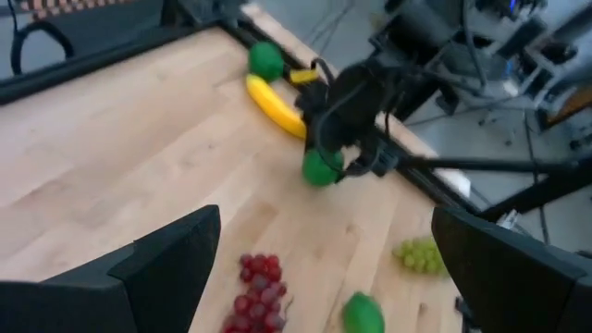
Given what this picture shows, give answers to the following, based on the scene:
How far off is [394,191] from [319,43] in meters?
2.190

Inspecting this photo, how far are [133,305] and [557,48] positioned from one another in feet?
13.347

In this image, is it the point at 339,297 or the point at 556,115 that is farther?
the point at 556,115

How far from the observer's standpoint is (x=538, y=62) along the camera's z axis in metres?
2.898

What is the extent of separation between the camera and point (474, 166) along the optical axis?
58.3 centimetres

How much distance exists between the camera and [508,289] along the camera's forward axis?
73 mm

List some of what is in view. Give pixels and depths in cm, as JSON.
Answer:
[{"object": "banana", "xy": [274, 104], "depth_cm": 54.9}]

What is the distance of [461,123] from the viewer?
9.939 ft

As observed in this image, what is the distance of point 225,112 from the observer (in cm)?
52.0

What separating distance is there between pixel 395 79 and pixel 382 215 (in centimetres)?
29.8

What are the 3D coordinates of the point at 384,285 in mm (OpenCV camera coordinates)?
(138, 186, 478)

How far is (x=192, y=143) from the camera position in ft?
1.493

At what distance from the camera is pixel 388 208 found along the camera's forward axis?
583 mm

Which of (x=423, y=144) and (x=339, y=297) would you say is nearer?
(x=339, y=297)

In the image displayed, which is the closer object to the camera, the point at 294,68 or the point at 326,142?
the point at 326,142

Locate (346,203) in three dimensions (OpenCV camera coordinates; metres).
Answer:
(0.086, 0.062, 0.536)

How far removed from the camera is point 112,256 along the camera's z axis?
0.068 meters

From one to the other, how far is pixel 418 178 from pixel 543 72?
3.264 meters
